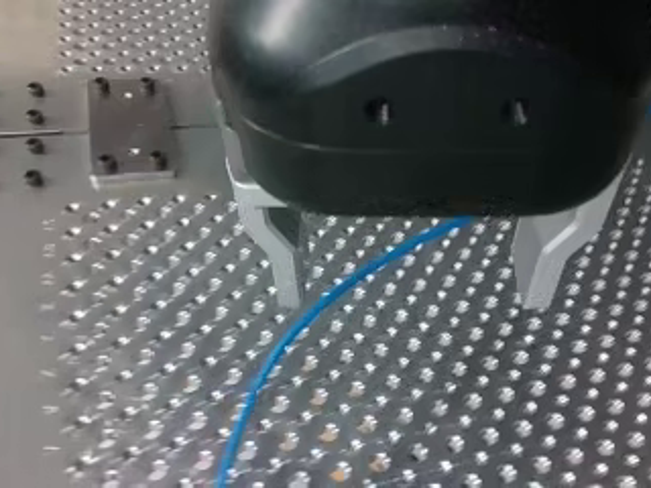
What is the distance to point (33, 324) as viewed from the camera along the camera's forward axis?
1.059ft

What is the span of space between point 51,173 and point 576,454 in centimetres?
34.3

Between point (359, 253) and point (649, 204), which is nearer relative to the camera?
point (359, 253)

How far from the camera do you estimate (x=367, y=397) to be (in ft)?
1.039

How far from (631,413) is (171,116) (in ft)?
1.148

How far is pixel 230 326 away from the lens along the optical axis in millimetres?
336

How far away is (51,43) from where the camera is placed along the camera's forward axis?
482mm

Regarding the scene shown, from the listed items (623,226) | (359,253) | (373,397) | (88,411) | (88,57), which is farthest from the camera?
(88,57)

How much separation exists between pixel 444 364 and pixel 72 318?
19.8 centimetres

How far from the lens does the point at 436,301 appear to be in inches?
14.35

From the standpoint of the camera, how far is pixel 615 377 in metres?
0.344

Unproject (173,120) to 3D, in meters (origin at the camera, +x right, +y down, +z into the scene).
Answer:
(-0.105, -0.086, 0.443)

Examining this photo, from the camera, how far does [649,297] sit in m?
0.388

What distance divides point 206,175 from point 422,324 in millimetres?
171

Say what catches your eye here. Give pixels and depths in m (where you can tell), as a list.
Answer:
- blue cable (330, 297)
- desk (641, 387): 0.341 m

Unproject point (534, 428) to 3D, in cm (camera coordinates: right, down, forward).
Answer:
(10.9, 9.7, 31.6)

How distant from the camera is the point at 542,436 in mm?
313
